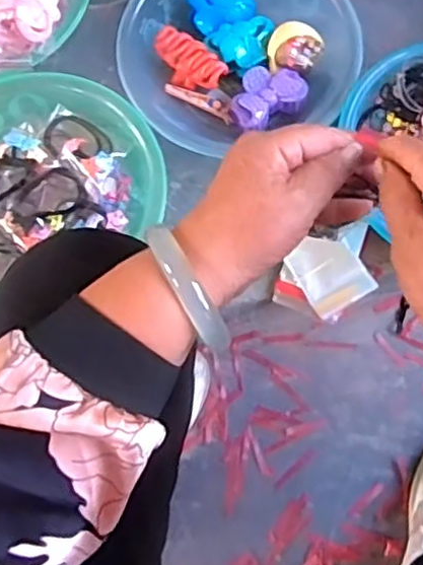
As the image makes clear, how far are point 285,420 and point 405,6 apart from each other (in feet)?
1.644

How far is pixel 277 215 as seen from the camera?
327mm

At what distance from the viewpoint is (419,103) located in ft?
1.944

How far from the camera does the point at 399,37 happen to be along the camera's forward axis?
0.703 m

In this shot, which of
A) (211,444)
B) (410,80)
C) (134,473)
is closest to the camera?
(134,473)

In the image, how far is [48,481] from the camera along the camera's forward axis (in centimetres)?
32.1

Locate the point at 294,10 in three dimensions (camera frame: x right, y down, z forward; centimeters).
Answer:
(9.2, -29.9, 68.3)

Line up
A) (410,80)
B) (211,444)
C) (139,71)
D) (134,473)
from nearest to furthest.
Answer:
(134,473)
(410,80)
(139,71)
(211,444)

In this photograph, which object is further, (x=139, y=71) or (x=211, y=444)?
(x=211, y=444)

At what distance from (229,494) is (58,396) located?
0.528 meters

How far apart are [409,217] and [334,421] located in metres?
0.525

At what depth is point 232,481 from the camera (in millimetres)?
793

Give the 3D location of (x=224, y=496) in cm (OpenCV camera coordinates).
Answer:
(1.6, 23.5, 79.9)

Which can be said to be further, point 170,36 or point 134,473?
point 170,36

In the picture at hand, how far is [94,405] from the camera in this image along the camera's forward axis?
31.4cm

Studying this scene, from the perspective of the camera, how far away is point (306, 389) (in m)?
0.815

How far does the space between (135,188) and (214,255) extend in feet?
1.058

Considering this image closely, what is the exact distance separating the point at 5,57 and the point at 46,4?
7.0 cm

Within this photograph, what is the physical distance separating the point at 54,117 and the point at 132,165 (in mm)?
95

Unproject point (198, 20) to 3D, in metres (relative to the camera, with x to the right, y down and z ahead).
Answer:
(-0.014, -0.283, 0.675)

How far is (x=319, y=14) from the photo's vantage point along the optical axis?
2.201ft

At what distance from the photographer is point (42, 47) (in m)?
0.626
